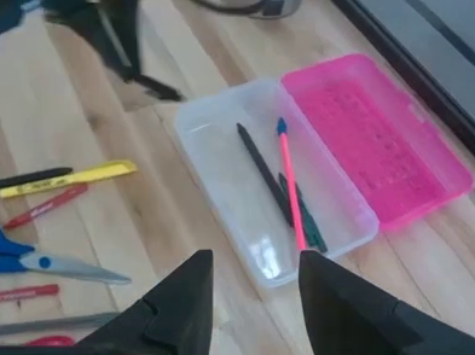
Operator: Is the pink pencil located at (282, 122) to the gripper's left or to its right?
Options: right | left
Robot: right
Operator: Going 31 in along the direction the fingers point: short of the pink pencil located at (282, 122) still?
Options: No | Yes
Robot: No
